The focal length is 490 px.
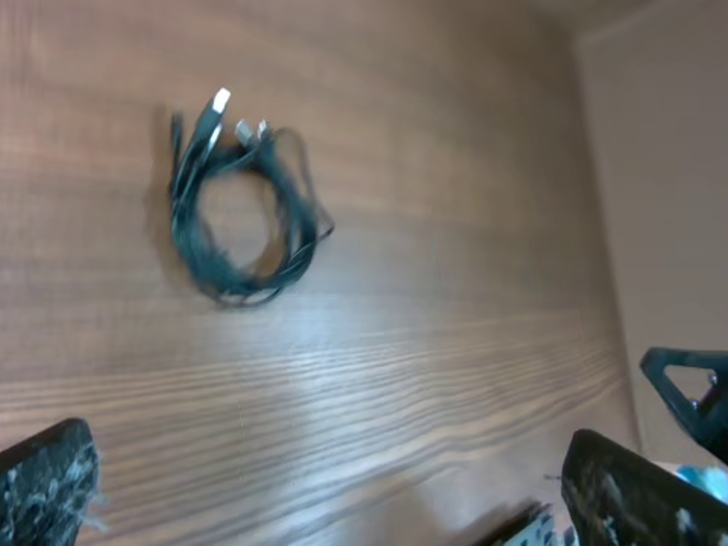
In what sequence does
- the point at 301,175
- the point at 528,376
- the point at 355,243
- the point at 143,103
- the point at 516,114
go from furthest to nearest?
1. the point at 516,114
2. the point at 528,376
3. the point at 355,243
4. the point at 301,175
5. the point at 143,103

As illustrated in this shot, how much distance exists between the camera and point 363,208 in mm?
469

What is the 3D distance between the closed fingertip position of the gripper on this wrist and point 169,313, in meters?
0.257

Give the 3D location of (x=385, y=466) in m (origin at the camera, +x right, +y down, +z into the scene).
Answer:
(0.019, 0.173, 0.441)

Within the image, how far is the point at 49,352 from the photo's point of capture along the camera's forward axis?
10.51 inches

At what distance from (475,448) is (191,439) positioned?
0.332 m

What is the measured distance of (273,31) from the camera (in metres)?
0.422

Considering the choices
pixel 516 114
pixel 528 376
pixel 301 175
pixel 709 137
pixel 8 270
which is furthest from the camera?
pixel 709 137

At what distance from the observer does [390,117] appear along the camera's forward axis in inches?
20.41

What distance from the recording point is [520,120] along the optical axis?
0.737 meters

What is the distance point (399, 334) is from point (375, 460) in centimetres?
11.7

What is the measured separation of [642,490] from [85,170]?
1.057ft

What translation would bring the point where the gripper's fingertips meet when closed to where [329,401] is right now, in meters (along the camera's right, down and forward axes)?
(-0.022, 0.072, 0.311)

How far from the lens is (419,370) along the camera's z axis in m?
0.492

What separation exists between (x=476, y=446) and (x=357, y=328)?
21.6 centimetres

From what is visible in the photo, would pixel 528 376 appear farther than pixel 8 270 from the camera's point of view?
Yes

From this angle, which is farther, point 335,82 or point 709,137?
point 709,137

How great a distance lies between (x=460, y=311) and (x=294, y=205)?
9.53 inches

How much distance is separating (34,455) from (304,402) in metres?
0.323

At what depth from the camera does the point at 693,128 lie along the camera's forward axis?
833mm

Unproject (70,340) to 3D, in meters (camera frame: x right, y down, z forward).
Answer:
(-0.171, 0.039, 0.275)

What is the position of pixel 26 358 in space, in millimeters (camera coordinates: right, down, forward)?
(-186, 47, 258)

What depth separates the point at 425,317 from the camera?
510mm

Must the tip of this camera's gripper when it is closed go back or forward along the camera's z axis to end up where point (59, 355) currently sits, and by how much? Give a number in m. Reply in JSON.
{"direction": "forward", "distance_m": 0.176}

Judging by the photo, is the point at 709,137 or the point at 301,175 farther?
the point at 709,137

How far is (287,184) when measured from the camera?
407mm

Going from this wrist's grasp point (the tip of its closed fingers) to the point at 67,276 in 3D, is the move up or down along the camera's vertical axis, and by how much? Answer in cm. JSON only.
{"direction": "up", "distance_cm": 3.2}
